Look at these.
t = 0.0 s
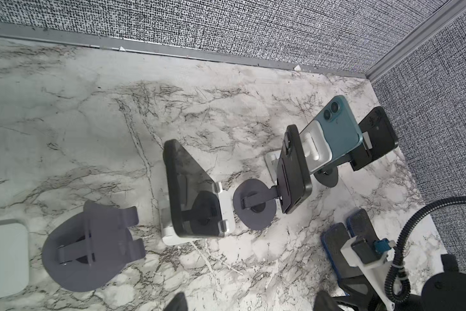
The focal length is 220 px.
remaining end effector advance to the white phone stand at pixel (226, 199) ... 23.9 cm
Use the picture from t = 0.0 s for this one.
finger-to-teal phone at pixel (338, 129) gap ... 27.3 cm
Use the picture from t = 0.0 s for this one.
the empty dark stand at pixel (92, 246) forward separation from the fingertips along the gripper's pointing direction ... 7.8 cm
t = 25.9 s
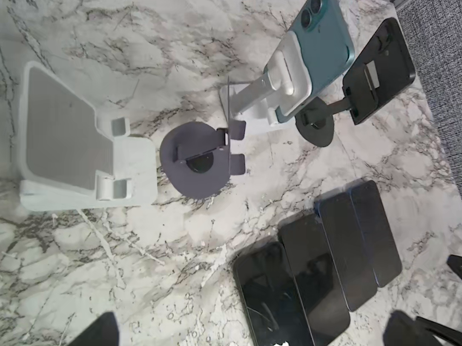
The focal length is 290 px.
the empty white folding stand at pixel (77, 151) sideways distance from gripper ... left: 11.3 cm
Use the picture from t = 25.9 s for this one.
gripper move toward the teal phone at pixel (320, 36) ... right: 6.5 cm, then up: 7.0 cm, then forward: 20.9 cm
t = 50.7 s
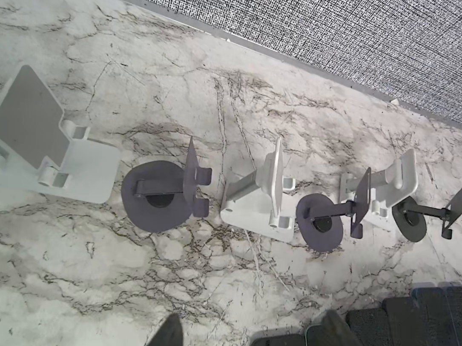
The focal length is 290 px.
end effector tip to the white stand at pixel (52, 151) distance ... 25.9 cm
